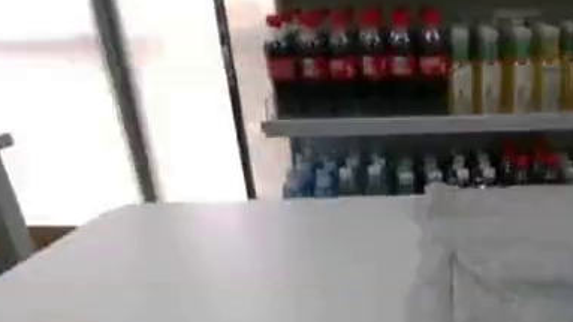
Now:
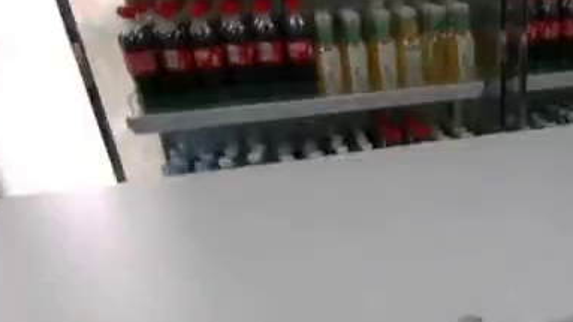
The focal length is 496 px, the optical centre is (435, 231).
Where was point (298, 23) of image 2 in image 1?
[433, 38]
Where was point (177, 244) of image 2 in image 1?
[272, 294]
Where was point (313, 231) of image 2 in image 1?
[433, 300]
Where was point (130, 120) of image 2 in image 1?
[264, 124]
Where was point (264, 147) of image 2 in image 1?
[384, 161]
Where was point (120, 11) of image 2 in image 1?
[269, 19]
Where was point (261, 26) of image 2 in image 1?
[396, 39]
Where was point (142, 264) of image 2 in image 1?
[229, 316]
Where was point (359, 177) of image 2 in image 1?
[492, 226]
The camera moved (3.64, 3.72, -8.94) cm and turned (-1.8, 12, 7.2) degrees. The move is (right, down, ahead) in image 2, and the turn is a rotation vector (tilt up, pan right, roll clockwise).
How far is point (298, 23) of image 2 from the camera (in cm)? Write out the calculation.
In image 1: (433, 38)
Lens distortion: small
With the camera's turn undone = (433, 38) rotated by (1.8, -12, -7.2) degrees = (300, 23)
Parallax in x = 300 - 298 = 2 px, too small to triangulate
Depth ≈ 120.3 cm
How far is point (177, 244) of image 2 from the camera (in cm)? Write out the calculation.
In image 1: (272, 294)
Lens distortion: small
With the camera's turn undone = (272, 294) rotated by (1.8, -12, -7.2) degrees = (157, 312)
Parallax in y = 312 - 244 = 68 px
Pixels from centre = 312 - 231 = 81 px
Depth = (focal length × move down - pixels from centre × move ahead) / parallax = (496 × 3.72 - 81 × (-8.94)) / 68 = (1845.12 - (-724.14)) / 68 = 2569.26 / 68 = 37.8 cm
